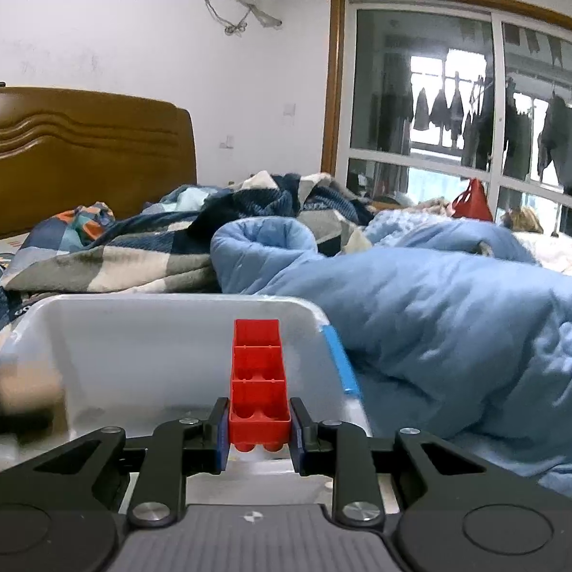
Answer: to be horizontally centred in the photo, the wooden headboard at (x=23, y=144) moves right.
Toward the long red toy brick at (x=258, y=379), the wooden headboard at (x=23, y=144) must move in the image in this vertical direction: down.
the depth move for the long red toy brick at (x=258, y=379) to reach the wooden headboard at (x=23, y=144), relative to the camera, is farther
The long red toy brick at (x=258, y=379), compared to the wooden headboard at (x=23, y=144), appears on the right side in the image.
